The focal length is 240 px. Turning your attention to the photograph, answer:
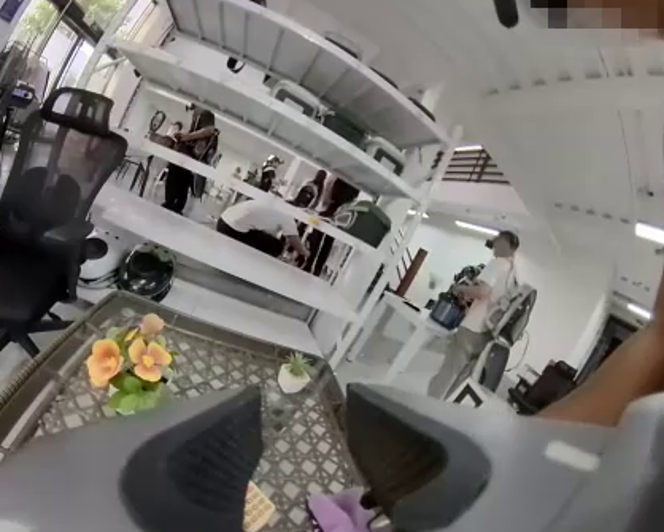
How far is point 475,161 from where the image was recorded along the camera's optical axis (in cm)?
457.5

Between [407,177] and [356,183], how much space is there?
401 millimetres

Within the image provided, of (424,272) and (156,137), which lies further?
(424,272)

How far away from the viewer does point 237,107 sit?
1219 mm

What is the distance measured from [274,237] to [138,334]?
1837 millimetres

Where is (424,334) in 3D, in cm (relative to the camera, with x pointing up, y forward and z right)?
(-51.3, 175.0, 71.4)

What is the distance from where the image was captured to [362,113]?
1.57 meters

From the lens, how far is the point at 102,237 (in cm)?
103.2

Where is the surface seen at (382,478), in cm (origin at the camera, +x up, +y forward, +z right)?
(-8.6, 7.8, 2.3)

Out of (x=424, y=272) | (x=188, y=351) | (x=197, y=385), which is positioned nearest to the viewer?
(x=197, y=385)

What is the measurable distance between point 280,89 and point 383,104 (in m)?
0.62

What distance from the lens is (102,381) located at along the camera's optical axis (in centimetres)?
18.0

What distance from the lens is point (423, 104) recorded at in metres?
1.93

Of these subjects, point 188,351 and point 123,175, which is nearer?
point 188,351

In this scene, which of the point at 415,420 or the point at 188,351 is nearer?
the point at 415,420

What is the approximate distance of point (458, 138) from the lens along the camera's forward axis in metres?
1.42

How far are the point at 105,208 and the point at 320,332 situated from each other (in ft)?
5.82

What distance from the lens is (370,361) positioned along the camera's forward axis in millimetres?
2561

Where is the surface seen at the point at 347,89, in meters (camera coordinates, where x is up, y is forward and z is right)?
(1.119, 1.334, 0.122)

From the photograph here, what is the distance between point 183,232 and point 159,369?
1.23 meters

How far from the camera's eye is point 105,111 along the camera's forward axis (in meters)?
0.62

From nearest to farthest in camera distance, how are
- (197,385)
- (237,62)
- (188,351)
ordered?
1. (197,385)
2. (188,351)
3. (237,62)

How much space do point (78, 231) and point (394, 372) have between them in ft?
6.88
